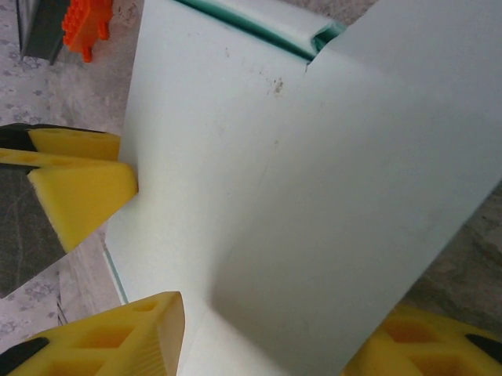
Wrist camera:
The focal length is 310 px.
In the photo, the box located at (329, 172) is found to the right of the gripper.
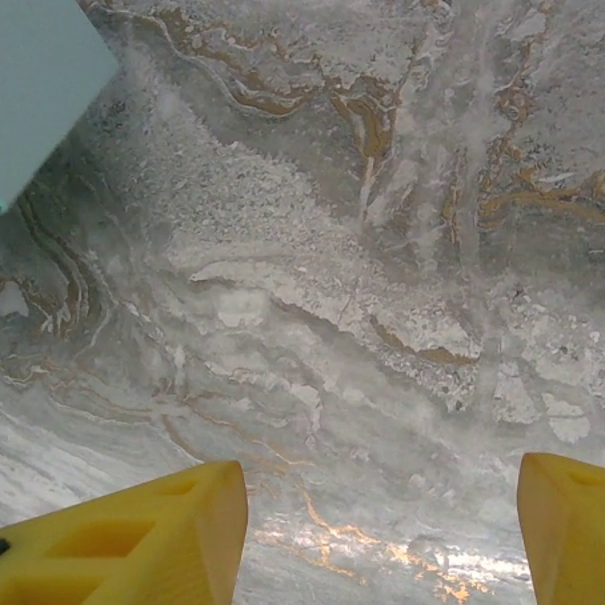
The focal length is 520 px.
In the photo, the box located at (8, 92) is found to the left of the gripper.
